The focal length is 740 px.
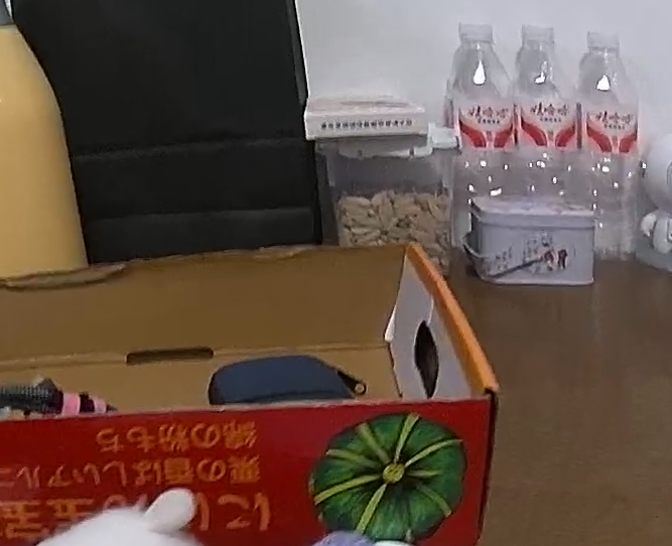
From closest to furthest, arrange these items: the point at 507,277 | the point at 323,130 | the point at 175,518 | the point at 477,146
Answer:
the point at 175,518 → the point at 323,130 → the point at 507,277 → the point at 477,146

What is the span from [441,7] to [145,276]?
0.43m

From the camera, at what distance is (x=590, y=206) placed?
704mm

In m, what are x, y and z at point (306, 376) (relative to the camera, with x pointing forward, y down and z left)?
(0.391, 0.054, 0.015)

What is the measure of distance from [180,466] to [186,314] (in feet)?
0.75

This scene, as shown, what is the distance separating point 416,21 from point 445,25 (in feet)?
0.09

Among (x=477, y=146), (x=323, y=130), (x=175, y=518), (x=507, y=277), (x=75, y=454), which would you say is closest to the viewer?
(x=175, y=518)

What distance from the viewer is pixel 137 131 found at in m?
0.65

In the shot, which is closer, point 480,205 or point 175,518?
point 175,518

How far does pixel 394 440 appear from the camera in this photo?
265 millimetres

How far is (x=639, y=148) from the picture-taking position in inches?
28.08

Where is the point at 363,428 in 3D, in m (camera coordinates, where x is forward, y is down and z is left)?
(0.262, 0.054, -0.010)

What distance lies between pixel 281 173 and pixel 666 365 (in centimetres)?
34.4

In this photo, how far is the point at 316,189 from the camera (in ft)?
2.15

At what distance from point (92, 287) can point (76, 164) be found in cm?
22.1

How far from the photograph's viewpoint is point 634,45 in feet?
2.33

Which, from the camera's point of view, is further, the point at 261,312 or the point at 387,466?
the point at 261,312

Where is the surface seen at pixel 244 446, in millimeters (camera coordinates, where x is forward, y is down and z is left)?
(262, 62, 33)

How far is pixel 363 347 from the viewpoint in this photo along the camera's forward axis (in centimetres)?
49.4

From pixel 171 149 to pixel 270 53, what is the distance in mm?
122

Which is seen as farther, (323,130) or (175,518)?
(323,130)

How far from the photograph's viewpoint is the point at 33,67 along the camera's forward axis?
54.4cm

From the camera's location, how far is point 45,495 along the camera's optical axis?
0.27 meters
